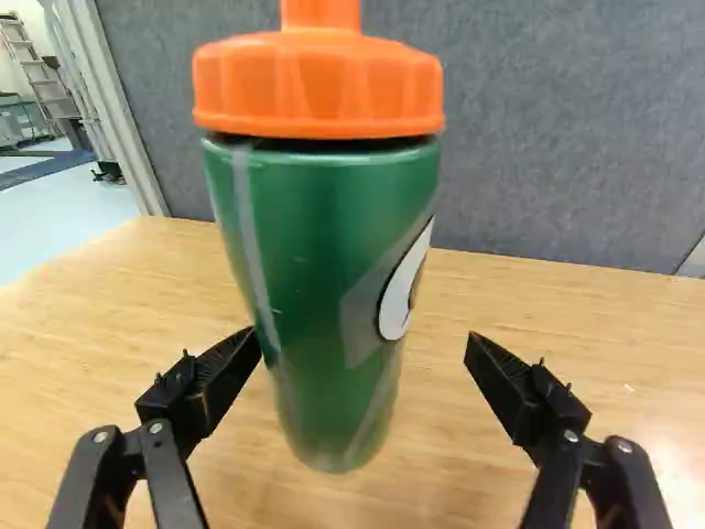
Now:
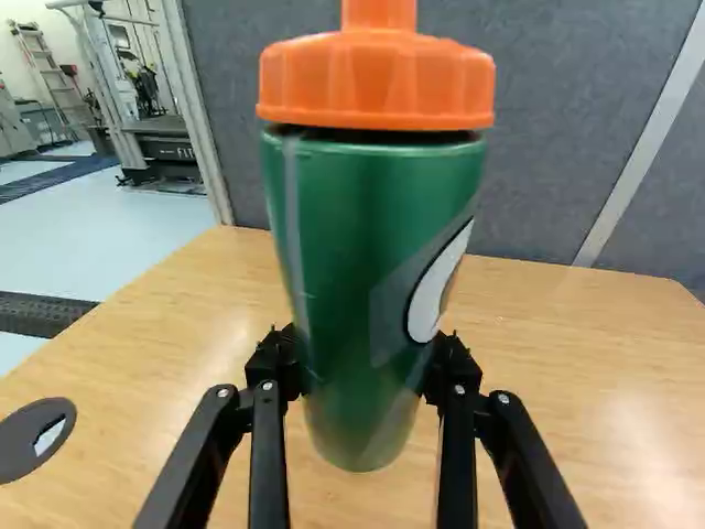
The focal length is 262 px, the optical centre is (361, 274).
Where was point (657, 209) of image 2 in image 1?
out of view
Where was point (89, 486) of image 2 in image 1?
out of view
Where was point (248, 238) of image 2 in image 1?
[181, 236]
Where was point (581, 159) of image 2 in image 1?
out of view
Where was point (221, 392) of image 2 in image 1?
moved
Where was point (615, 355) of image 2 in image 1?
out of view
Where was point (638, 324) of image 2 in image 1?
out of view
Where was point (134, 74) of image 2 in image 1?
hidden
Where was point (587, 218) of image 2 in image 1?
out of view
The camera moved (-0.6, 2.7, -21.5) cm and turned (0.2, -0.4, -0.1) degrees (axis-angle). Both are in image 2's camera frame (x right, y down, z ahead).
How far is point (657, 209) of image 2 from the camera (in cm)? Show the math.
Same point in image 1: out of view, so can't triangulate
Depth by eye: about 49.4 cm
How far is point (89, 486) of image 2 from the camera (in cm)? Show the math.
Same point in image 1: out of view, so can't triangulate
Depth by eye: about 23.0 cm
